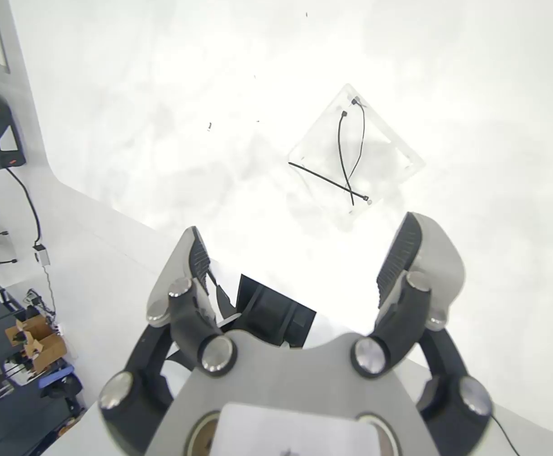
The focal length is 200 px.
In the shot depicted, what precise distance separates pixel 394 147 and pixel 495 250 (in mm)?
135

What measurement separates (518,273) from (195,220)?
0.407 meters

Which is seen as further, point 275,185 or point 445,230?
point 275,185

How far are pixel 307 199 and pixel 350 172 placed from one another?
0.060m

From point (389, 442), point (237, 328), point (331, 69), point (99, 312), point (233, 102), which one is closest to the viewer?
point (389, 442)

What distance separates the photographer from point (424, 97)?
155mm

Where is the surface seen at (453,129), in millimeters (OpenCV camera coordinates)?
(155, -86, 154)

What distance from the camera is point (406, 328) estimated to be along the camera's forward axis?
0.200ft

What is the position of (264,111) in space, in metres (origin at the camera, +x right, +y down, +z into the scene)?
(-0.013, -0.139, 0.230)

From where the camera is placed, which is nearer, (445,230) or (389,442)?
(389,442)

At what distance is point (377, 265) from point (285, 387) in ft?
0.686

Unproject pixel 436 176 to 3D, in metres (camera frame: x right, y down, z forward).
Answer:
(0.152, -0.049, 0.172)

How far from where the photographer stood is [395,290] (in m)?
0.072

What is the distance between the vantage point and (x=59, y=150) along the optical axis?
47.7 centimetres

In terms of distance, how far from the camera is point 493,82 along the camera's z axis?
0.434 ft

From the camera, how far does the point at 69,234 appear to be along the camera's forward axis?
228.0cm

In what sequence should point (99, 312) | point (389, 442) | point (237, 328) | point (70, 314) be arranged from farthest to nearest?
point (70, 314), point (99, 312), point (237, 328), point (389, 442)

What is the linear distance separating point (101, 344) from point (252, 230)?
3557 mm

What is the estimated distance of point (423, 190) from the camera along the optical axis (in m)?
0.181

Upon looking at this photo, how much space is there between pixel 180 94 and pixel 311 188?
228mm

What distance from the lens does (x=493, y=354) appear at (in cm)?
20.3

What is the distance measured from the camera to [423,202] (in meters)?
0.185

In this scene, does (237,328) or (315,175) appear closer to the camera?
(315,175)
